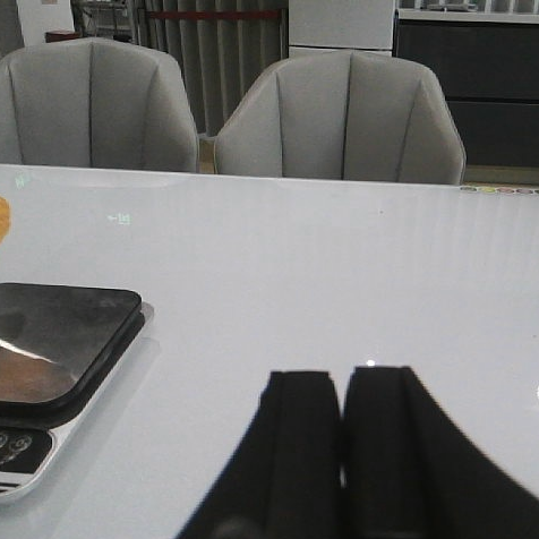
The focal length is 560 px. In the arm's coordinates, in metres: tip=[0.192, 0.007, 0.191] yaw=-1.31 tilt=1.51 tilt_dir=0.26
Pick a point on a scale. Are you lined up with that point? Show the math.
Scale: at (37, 352)
Going straight down, the gripper lands at: (342, 411)
Error right in the image ≈ -0.200 m
Error up in the image ≈ 0.224 m
Image right, in the arm's axes = (cos(yaw), sin(yaw)) = (cos(-1.31), sin(-1.31)) = (0.258, -0.966)
Image up, in the arm's axes = (-sin(yaw), cos(yaw)) = (0.966, 0.258)
Move = error right * image right + error up * image up = -0.200 * (0.258, -0.966) + 0.224 * (0.966, 0.258) = (0.165, 0.251) m
Target = tip + move = (0.192, 0.007) + (0.165, 0.251) = (0.357, 0.258) m
Length of the move = sqrt(0.165^2 + 0.251^2) = 0.300 m
Lined up (within 0.02 m)? 0.300 >= 0.02, so no
